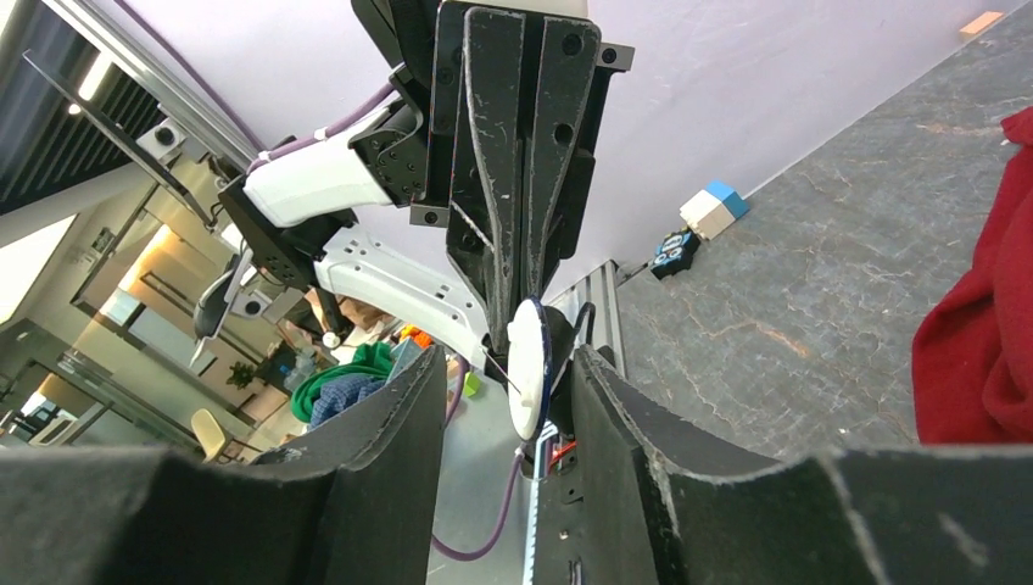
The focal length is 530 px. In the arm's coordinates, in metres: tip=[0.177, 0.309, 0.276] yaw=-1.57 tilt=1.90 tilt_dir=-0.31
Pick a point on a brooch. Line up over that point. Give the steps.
Brooch: at (526, 367)
Spot straight below the gripper: (525, 369)
Error right in the picture ≈ 0.000 m
Error up in the picture ≈ 0.003 m
Picture right, in the arm's axes = (cos(yaw), sin(yaw)) = (cos(-1.57), sin(-1.57)) = (0.001, -1.000)
Picture up, in the arm's axes = (-sin(yaw), cos(yaw)) = (1.000, 0.001)
Move = error right * picture right + error up * picture up = 0.000 * (0.001, -1.000) + 0.003 * (1.000, 0.001) = (0.003, 0.000) m
Goal = tip + move = (0.177, 0.309) + (0.003, 0.000) = (0.180, 0.309) m
Distance to move = sqrt(0.003^2 + 0.000^2) = 0.003 m
Lined up already (within 0.02 m)? 0.003 < 0.02, so yes
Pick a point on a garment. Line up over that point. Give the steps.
Garment: at (981, 317)
Spot straight below the gripper: (525, 369)
Error right in the picture ≈ 0.169 m
Error up in the picture ≈ 0.152 m
Picture right, in the arm's axes = (cos(yaw), sin(yaw)) = (cos(-1.57), sin(-1.57)) = (0.001, -1.000)
Picture up, in the arm's axes = (-sin(yaw), cos(yaw)) = (1.000, 0.001)
Move = error right * picture right + error up * picture up = 0.169 * (0.001, -1.000) + 0.152 * (1.000, 0.001) = (0.152, -0.169) m
Goal = tip + move = (0.177, 0.309) + (0.152, -0.169) = (0.329, 0.140) m
Distance to move = sqrt(0.152^2 + (-0.169)^2) = 0.227 m
Lined up already (within 0.02 m)? 0.227 >= 0.02, so no
